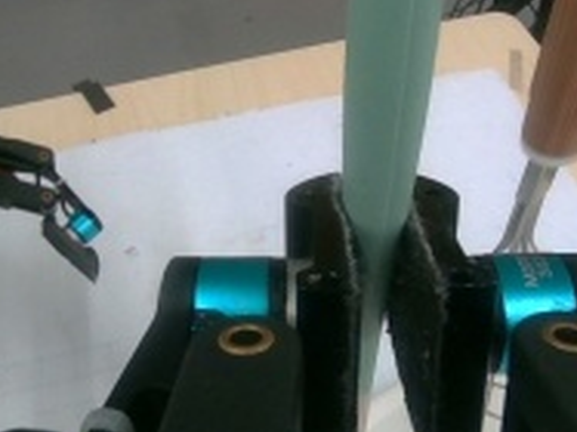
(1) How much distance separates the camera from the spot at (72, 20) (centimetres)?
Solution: about 179.9 centimetres
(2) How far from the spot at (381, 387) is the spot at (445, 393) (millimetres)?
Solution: about 373 millimetres
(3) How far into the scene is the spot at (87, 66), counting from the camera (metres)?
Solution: about 1.671 metres
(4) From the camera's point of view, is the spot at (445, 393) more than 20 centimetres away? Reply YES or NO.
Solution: NO
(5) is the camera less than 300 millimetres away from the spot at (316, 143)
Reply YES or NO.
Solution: NO
